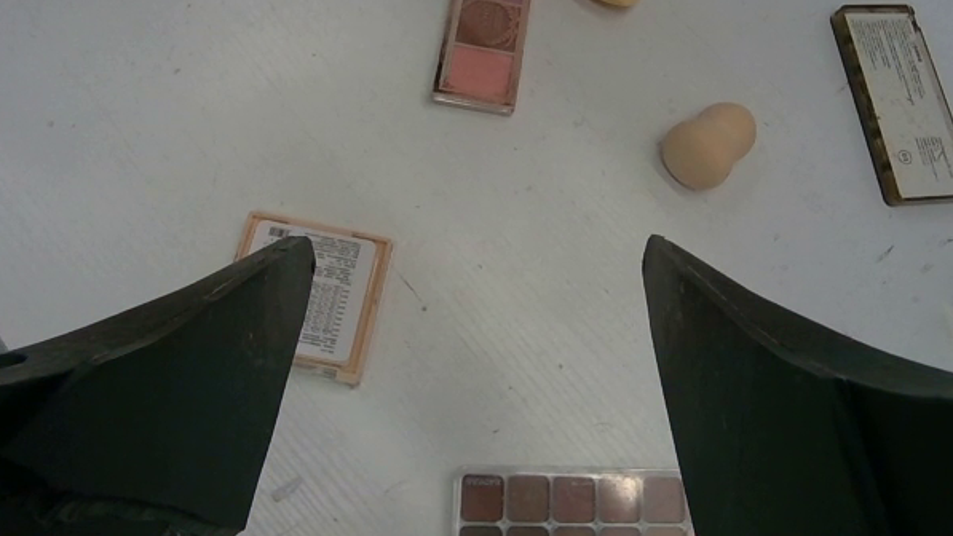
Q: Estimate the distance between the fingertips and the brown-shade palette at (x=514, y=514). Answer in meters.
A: About 0.184 m
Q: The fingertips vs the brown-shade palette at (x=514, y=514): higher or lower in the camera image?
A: Higher
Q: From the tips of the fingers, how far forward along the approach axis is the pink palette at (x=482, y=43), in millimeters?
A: About 204 mm
